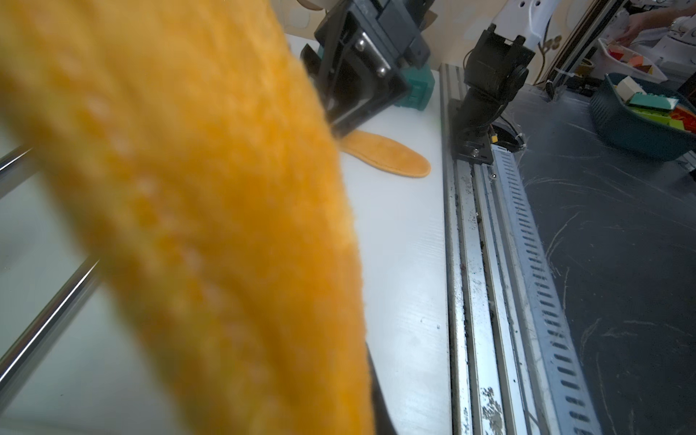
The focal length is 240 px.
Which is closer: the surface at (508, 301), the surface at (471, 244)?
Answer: The surface at (508, 301).
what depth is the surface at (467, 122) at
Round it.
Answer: 45 cm.
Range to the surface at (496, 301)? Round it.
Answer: 28 cm.
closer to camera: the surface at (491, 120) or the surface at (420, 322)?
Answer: The surface at (420, 322).
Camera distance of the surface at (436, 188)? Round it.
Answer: 38 cm.
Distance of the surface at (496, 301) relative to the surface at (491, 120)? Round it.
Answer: 31 cm.
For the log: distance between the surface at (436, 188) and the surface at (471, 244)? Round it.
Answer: 10 cm.
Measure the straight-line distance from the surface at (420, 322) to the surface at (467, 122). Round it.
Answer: 36 cm.
